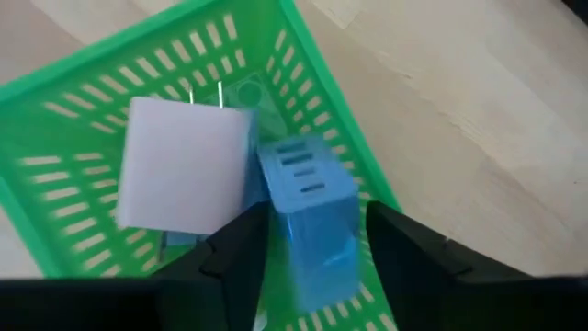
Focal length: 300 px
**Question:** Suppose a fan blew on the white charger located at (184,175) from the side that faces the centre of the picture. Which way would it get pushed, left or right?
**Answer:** Left

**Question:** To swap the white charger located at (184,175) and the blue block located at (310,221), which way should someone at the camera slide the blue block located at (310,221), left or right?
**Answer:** Left

